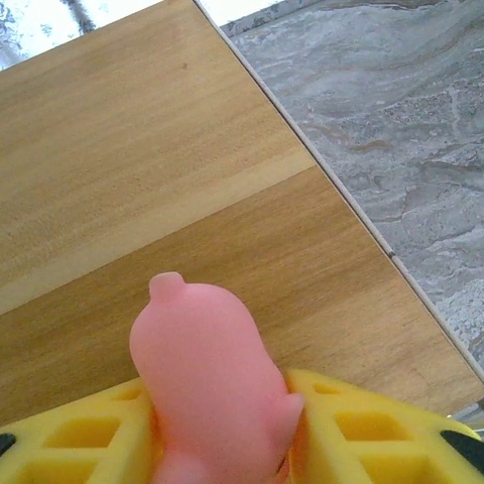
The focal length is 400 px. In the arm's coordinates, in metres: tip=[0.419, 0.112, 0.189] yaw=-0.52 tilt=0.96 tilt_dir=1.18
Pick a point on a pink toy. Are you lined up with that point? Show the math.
Pink toy: pixel (227, 412)
Spot straight below the gripper: (227, 391)
Gap right in the image ≈ 0.004 m
Gap up in the image ≈ -0.007 m
Image right, in the arm's axes = (cos(yaw), sin(yaw)) = (cos(-0.52), sin(-0.52)) = (0.868, -0.497)
Image up, in the arm's axes = (-sin(yaw), cos(yaw)) = (0.497, 0.868)
Move = gap right · image right + gap up · image up = 0.004 · (0.868, -0.497) + (-0.007) · (0.497, 0.868) = (0.000, -0.008) m
New position = tip + move = (0.419, 0.112) + (0.000, -0.008) = (0.419, 0.104) m
Distance to move = √(0.000² + (-0.008)²) = 0.008 m
Lined up (within 0.02 m)? 0.008 < 0.02, so yes
